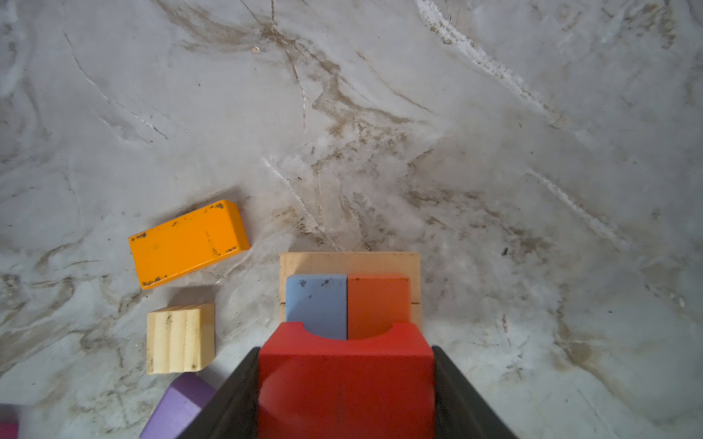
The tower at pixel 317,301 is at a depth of 12cm.
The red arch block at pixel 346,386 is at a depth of 8cm.
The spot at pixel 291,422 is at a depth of 8cm.
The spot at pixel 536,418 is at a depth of 14cm.
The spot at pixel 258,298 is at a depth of 15cm.
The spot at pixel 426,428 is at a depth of 8cm.
